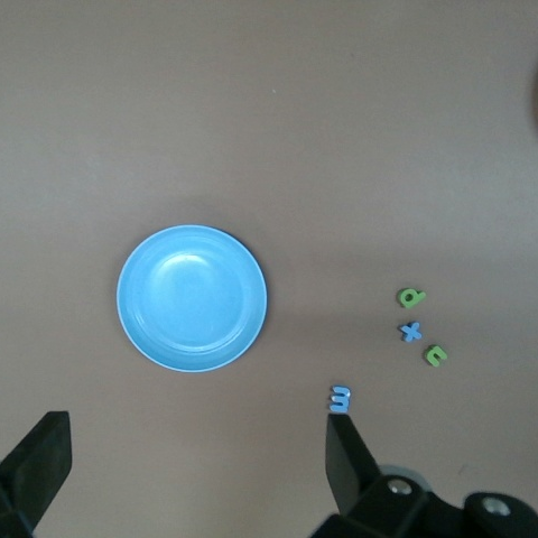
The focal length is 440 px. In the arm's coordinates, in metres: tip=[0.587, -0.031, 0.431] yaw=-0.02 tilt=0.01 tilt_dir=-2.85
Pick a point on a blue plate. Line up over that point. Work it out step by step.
Blue plate: at (193, 297)
Where the gripper would land: (222, 290)
Offset right in the picture ≈ -0.040 m
Offset up in the picture ≈ -0.010 m
Picture right, in the arm's axes = (cos(yaw), sin(yaw)) = (cos(-0.02), sin(-0.02)) = (1.000, -0.020)
Picture up, in the arm's axes = (-sin(yaw), cos(yaw)) = (0.020, 1.000)
Move = offset right × picture right + offset up × picture up = -0.040 × (1.000, -0.020) + (-0.010) × (0.020, 1.000) = (-0.040, -0.009) m
New position = tip + move = (0.587, -0.031) + (-0.040, -0.009) = (0.547, -0.040) m
Distance to move = √((-0.040)² + (-0.009)²) = 0.041 m
Already lined up (within 0.02 m)? 0.041 ≥ 0.02, so no
